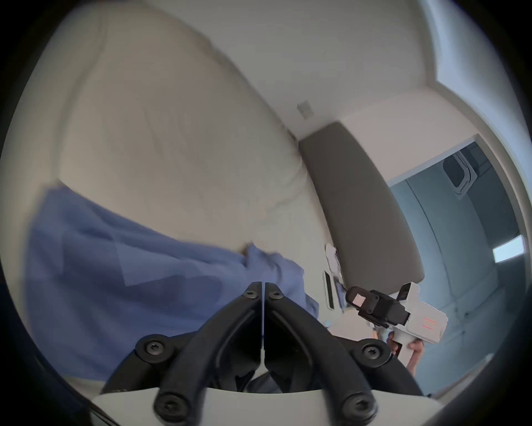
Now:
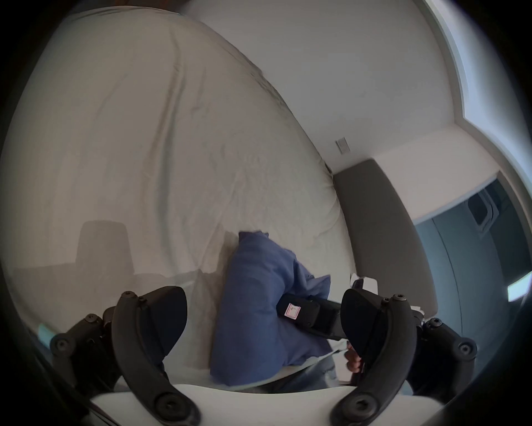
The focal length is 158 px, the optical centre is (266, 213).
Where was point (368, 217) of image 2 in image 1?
[339, 181]
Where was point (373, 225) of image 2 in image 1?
[345, 189]
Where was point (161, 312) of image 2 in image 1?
on the gripper
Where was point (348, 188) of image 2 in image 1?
[315, 154]
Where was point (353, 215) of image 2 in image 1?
[322, 180]
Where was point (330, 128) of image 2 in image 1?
[290, 94]
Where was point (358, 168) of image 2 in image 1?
[324, 133]
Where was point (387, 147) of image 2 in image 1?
[354, 109]
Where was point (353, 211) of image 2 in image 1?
[323, 176]
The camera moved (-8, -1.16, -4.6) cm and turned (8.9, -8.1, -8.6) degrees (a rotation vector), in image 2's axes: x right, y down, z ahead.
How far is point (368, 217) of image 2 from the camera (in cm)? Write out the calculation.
Match in image 1: (339, 181)
Lens distortion: too large to triangulate
Depth: about 104.7 cm
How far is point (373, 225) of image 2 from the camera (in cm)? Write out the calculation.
Match in image 1: (345, 189)
Lens distortion: too large to triangulate
Depth: about 98.9 cm
